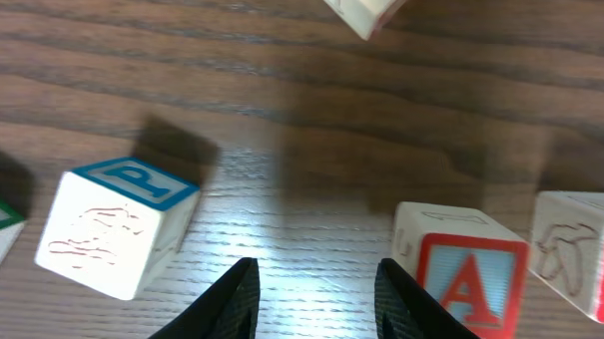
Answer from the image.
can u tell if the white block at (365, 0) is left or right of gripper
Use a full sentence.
With the gripper as reference, the white block at (365, 0) sits to the right.
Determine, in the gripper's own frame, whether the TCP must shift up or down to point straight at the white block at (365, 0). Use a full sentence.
For pointing at the white block at (365, 0), the required vertical shift in the gripper frame is up.
